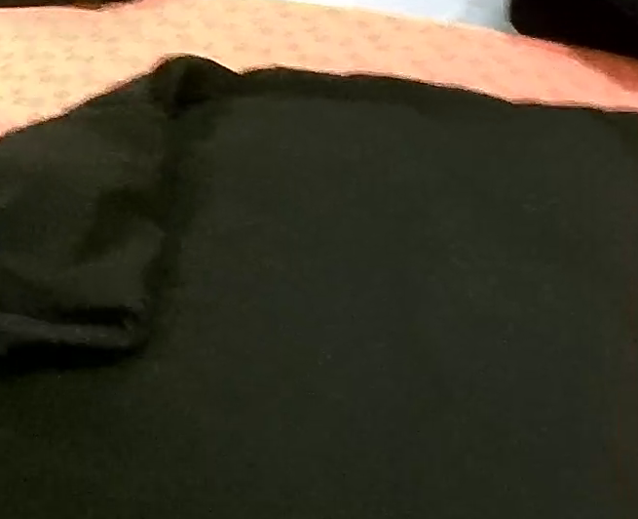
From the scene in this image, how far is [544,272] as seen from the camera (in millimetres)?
311

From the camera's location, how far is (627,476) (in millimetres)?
236

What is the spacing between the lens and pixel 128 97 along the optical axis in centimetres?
41.9

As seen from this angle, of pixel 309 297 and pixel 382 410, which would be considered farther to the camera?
pixel 309 297

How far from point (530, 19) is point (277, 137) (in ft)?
0.685

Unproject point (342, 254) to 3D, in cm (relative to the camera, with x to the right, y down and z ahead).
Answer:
(1.0, -0.2, 32.9)

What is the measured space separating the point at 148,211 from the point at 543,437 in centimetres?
21.4

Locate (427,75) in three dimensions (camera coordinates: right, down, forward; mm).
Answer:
(65, -119, 455)

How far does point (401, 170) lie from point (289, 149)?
0.206 feet

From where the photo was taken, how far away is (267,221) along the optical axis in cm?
34.9

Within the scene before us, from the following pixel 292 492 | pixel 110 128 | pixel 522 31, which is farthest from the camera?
pixel 522 31

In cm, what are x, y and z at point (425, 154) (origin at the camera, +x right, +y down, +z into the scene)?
(5.4, -5.5, 37.7)

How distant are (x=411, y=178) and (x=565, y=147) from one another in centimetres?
8.7

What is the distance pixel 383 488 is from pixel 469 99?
24.9cm

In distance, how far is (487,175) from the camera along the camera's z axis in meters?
0.362

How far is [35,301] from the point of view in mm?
307

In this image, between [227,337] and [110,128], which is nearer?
[227,337]

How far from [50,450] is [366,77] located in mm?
274

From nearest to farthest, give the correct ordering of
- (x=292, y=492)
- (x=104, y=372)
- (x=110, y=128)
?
(x=292, y=492) < (x=104, y=372) < (x=110, y=128)

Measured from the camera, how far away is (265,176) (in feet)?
1.233

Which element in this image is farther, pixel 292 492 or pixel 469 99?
pixel 469 99

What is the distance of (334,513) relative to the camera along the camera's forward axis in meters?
0.239

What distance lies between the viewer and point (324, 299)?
1.018ft
